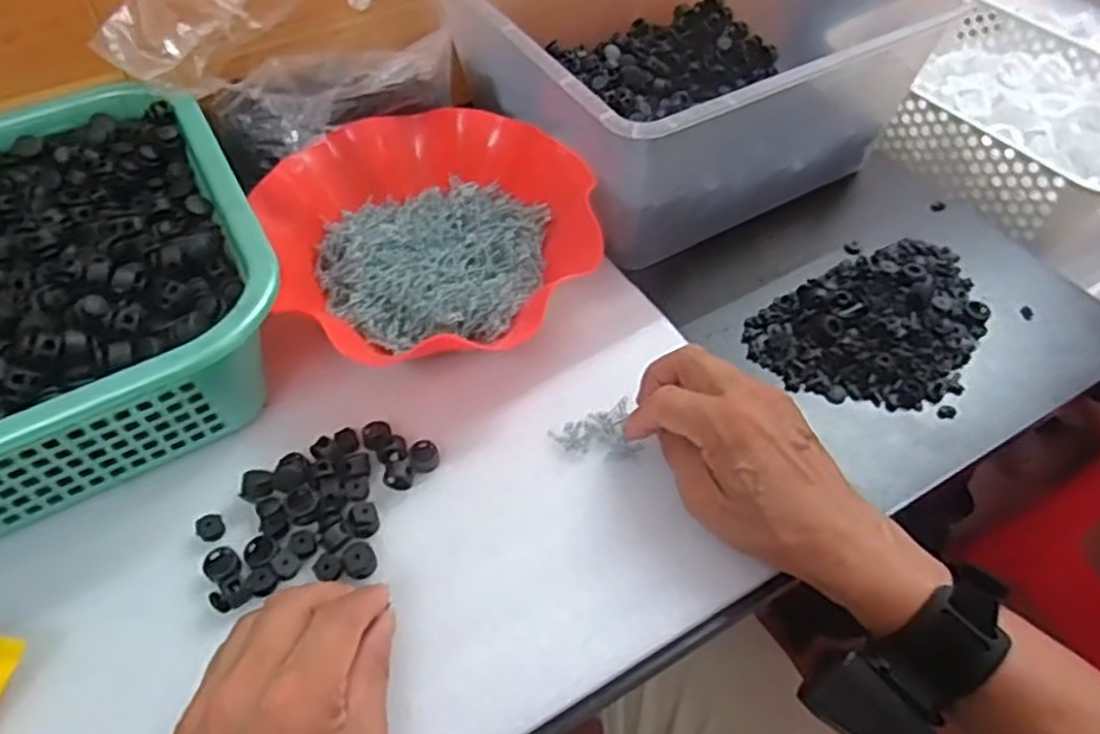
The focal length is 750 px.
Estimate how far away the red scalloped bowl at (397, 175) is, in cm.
50.0
